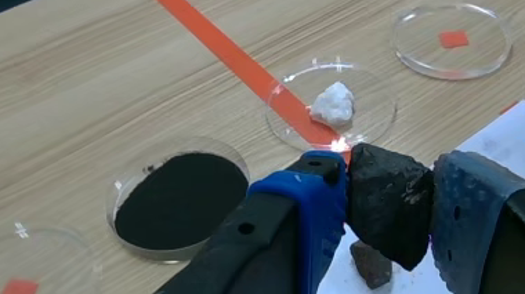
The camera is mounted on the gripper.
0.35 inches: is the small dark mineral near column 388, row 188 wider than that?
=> yes
